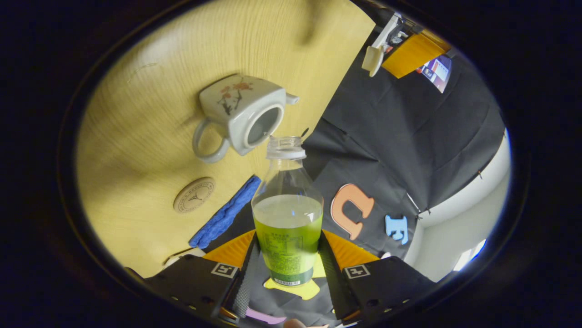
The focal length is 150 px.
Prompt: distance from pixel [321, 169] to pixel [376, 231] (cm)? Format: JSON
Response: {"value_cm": 57.3}

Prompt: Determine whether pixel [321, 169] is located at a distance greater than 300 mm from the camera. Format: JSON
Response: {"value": true}

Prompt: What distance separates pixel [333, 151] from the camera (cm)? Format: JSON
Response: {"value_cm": 78.6}

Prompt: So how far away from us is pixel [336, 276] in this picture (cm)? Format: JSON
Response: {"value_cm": 6.7}

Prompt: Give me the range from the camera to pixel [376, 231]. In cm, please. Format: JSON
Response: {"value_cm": 76.4}

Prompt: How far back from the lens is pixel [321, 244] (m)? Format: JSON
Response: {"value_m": 0.118}

